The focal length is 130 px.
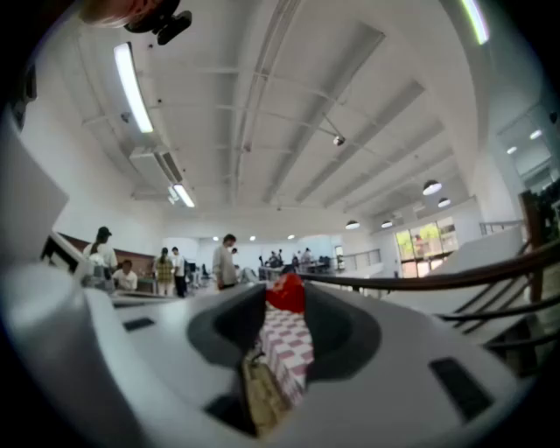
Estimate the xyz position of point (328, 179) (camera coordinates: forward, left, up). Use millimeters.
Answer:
(4375, -1551, 1438)

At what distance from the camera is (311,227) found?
227.87 inches

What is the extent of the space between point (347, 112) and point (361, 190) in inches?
138.60

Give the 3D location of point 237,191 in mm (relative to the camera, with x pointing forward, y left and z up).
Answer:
(3949, 1481, 930)

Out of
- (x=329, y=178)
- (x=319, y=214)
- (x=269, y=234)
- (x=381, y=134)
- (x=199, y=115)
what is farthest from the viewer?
(x=319, y=214)

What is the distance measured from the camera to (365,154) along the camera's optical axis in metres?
3.230

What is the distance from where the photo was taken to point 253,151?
285.1cm

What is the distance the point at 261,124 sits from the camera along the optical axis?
221.2 cm

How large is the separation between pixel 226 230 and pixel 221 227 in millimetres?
199

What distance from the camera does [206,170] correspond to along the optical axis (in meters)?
3.076

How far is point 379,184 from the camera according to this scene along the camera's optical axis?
4.486m

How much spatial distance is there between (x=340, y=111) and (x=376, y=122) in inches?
39.37

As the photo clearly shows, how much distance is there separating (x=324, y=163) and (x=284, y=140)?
155.9 cm

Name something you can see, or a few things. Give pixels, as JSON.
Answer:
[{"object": "small red strawberry", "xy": [286, 294]}]

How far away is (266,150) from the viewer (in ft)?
9.613

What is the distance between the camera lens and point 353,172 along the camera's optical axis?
4.086 metres

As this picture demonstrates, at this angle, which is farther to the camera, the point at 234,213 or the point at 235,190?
the point at 234,213
